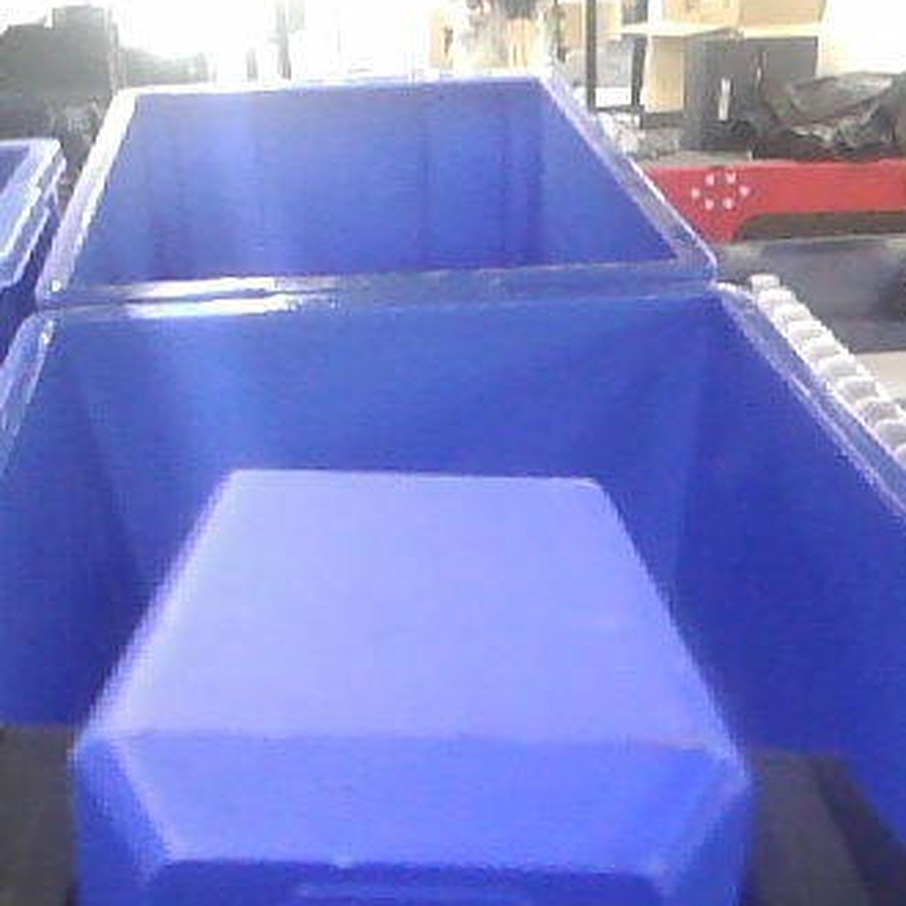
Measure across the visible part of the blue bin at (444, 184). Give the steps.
Real size ≈ 33.9 cm
Endpoints: (74, 199), (644, 177)
Apparent size = √((644 - 74)² + (199 - 177)²) = 570 px
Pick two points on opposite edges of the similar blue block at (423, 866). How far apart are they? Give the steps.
Real size ≈ 4.1 cm
Endpoints: (81, 860), (743, 872)
Apparent size = √((743 - 81)² + (872 - 860)²) = 662 px
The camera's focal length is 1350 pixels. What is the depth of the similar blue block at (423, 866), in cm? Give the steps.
Distance = focal length × real size / apparent size = 1350 × 4.1 / 662 = 8.4 cm
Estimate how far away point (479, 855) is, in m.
0.075
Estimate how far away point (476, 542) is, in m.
0.117
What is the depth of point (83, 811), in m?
0.083
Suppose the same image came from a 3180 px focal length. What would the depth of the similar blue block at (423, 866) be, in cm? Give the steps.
Distance = focal length × real size / apparent size = 3180 × 4.1 / 662 = 19.7 cm
